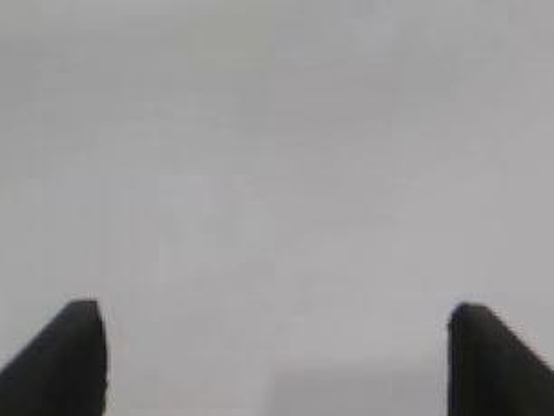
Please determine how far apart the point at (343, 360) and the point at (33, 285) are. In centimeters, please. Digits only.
12.0
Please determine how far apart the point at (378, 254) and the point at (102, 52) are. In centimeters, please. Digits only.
13.9
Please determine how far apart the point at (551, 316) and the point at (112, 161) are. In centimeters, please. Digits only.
17.4
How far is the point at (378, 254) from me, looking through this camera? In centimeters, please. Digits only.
34.7
